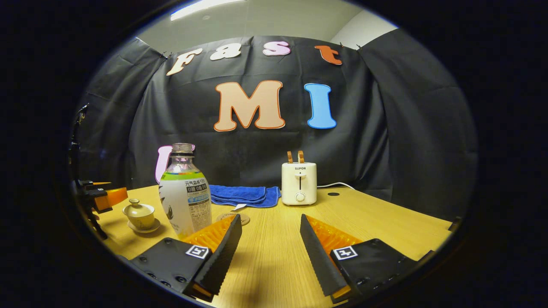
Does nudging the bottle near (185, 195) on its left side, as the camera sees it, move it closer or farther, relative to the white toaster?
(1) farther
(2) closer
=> 2
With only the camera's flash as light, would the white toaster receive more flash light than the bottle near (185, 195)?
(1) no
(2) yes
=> 1
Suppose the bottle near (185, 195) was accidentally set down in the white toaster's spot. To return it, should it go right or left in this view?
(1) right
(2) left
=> 2
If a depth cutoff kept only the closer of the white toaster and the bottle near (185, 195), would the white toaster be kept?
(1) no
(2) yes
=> 1
